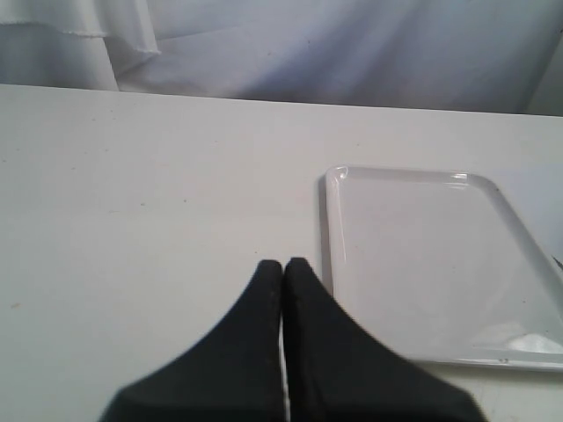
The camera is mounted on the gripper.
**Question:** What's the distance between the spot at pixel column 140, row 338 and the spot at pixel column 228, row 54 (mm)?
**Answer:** I get 625 mm.

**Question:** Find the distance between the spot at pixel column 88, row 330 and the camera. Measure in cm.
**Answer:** Looks like 31.6 cm.

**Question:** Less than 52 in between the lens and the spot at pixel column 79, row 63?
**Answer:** Yes

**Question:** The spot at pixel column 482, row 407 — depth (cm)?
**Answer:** Looks like 28.2 cm.

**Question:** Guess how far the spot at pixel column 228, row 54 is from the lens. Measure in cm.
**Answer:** Its depth is about 82.0 cm.

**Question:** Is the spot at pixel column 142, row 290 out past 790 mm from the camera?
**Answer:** No

